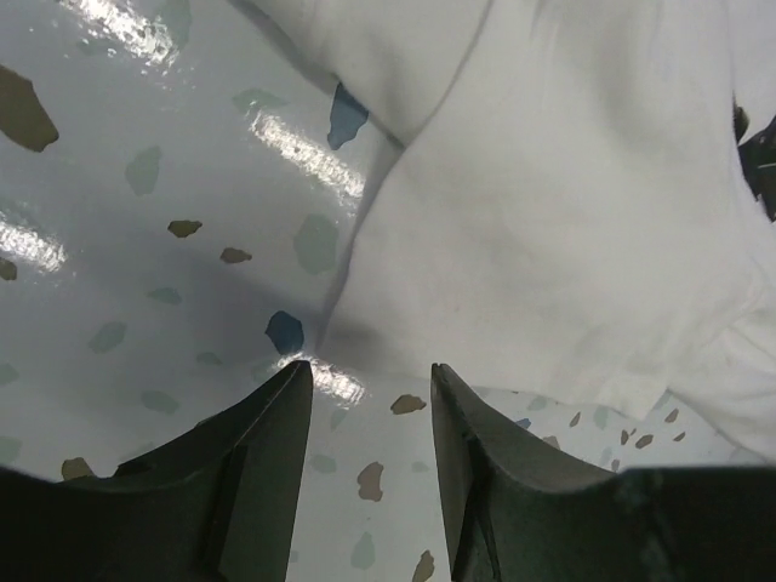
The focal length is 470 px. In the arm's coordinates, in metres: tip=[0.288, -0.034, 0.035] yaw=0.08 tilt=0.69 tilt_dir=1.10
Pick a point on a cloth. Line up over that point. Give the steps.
Cloth: at (570, 206)
Going straight down, the gripper lands at: (345, 347)
Error right in the picture ≈ 0.091 m
Error up in the picture ≈ 0.048 m
Picture right, in the arm's axes = (cos(yaw), sin(yaw)) = (cos(0.08), sin(0.08)) = (0.997, 0.080)
Picture up, in the arm's axes = (-sin(yaw), cos(yaw)) = (-0.080, 0.997)
Move = error right × picture right + error up × picture up = 0.091 × (0.997, 0.080) + 0.048 × (-0.080, 0.997) = (0.087, 0.055) m
Target = tip + move = (0.288, -0.034) + (0.087, 0.055) = (0.375, 0.021) m
Distance to move = √(0.087² + 0.055²) = 0.103 m
Already lined up (within 0.02 m)? 0.103 ≥ 0.02, so no
